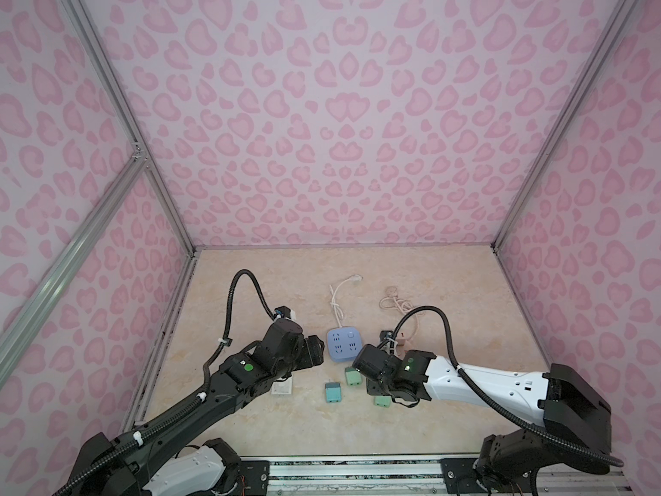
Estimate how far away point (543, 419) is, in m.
0.42
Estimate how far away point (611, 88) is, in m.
0.77
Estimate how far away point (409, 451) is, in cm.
79.0
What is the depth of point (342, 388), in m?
0.89
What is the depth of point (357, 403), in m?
0.86
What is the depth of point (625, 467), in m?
0.74
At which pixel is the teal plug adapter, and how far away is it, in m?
(333, 391), 0.862 m
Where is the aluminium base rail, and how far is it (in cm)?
(372, 481), 75.1 cm
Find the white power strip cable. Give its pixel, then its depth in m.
(355, 278), 1.112 m
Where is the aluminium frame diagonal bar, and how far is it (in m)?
(0, 352), 0.532 m
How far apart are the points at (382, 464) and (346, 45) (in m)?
1.02
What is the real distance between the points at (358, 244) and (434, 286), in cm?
32.9
